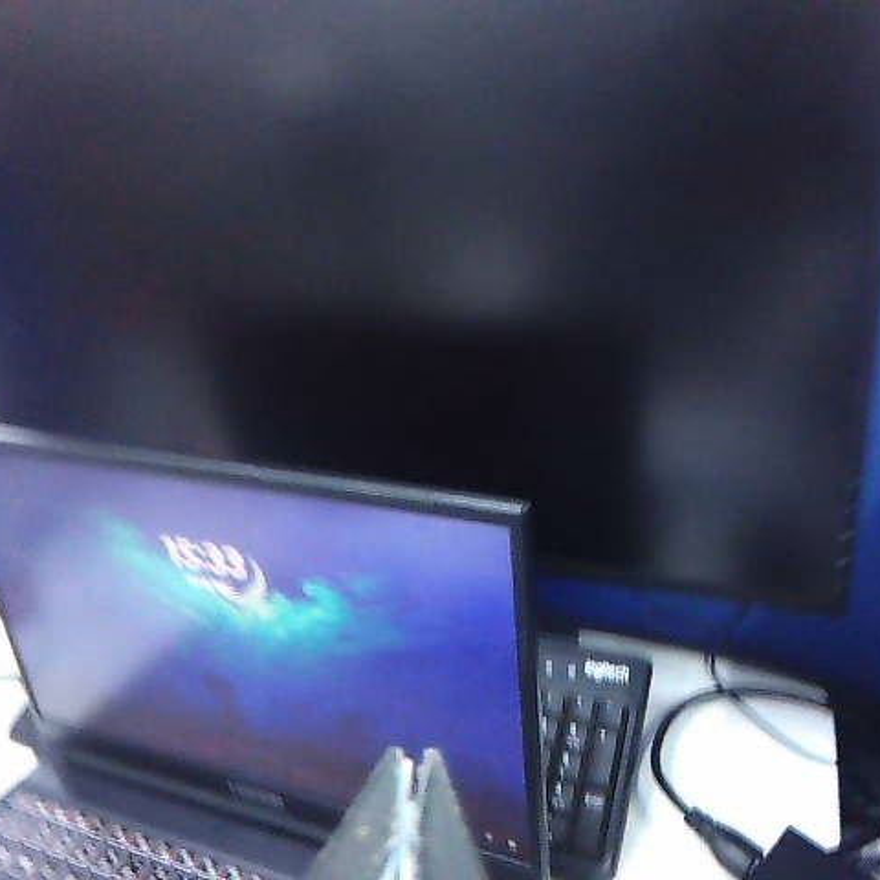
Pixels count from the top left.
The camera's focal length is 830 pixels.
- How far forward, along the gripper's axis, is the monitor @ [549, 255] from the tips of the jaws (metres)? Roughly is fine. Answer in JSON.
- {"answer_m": 0.36}
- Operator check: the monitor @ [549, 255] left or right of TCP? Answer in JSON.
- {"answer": "right"}
